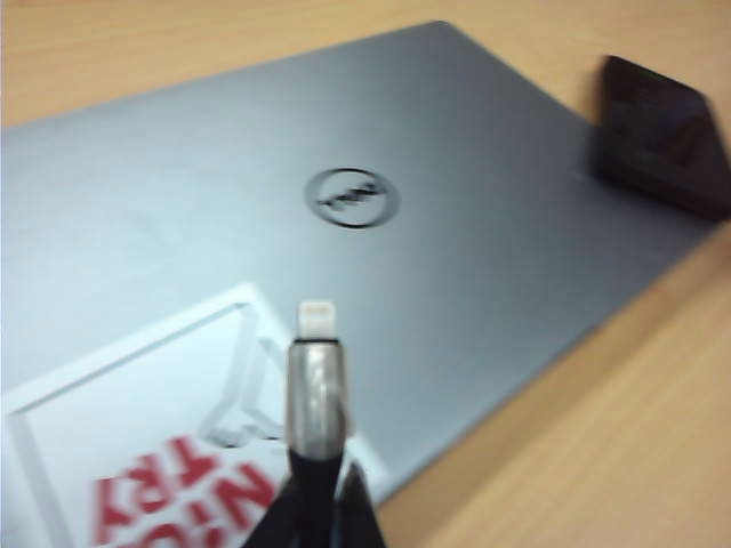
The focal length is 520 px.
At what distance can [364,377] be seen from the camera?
186 mm

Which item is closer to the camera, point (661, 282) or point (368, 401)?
point (368, 401)

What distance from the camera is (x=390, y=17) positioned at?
401 millimetres

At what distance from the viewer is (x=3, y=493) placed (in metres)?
0.15

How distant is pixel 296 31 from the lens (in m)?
0.37

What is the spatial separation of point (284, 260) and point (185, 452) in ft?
0.27

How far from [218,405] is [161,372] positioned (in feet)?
0.08

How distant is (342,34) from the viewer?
0.37 m

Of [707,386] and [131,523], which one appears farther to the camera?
[707,386]

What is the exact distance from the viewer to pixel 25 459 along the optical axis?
0.15 meters

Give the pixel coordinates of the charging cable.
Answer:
(316, 383)

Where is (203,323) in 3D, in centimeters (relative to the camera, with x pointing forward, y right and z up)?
(18.9, -6.2, -1.8)

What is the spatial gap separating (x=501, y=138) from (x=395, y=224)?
9.6cm

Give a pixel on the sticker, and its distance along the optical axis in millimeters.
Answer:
(171, 456), 159 millimeters

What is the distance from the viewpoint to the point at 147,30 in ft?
1.12

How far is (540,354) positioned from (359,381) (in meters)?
0.07

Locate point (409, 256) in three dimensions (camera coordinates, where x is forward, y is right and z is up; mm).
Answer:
(224, 15, 8)

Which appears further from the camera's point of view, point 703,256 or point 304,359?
point 703,256

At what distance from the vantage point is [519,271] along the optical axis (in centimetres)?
22.9
